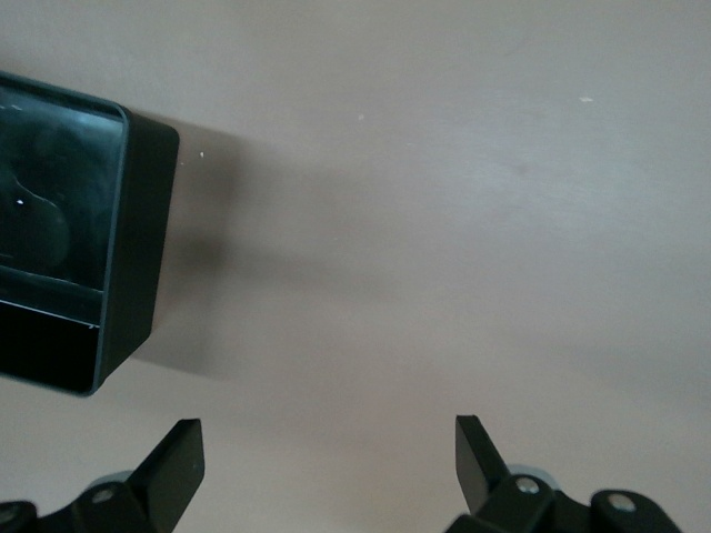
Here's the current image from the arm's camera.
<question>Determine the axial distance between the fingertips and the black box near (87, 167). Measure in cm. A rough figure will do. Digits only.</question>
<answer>26</answer>
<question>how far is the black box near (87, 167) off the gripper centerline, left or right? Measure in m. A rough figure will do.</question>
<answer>0.25 to the left</answer>
